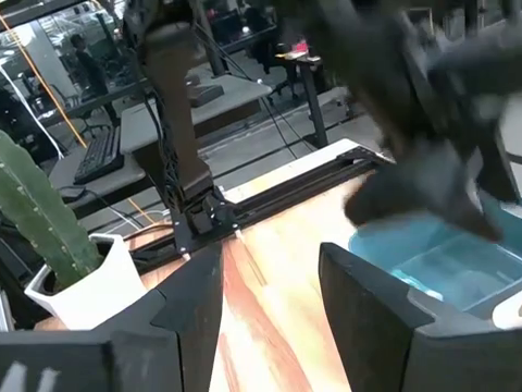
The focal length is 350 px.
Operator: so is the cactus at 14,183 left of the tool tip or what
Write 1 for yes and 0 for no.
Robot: 1
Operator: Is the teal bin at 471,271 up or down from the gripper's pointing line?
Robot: Down.
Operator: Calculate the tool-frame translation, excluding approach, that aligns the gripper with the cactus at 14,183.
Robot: 11.5 inches left, 3.2 inches down.
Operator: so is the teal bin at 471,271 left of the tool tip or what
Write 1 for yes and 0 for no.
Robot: 0
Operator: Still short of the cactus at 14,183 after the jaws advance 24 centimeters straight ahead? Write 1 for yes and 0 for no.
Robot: 1
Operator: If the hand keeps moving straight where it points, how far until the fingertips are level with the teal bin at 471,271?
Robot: Approximately 10.9 inches.
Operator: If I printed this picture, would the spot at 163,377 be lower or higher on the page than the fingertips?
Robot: Lower.
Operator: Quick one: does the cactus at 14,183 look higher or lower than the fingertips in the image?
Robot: Higher.
